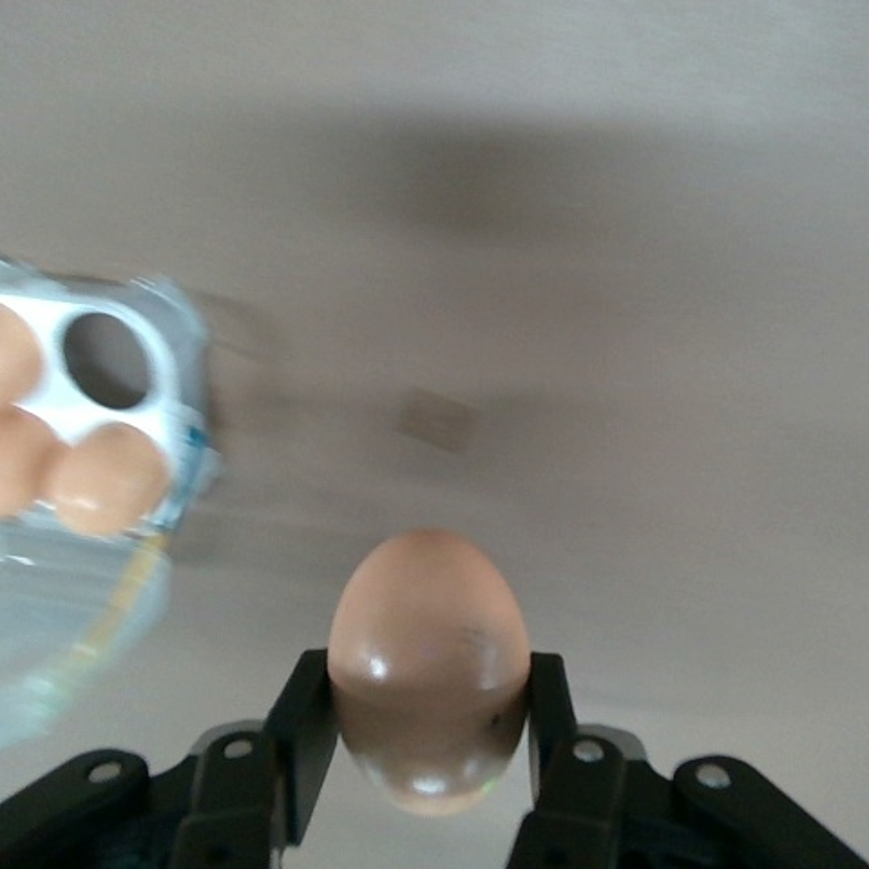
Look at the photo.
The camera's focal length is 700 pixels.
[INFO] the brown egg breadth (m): 0.04
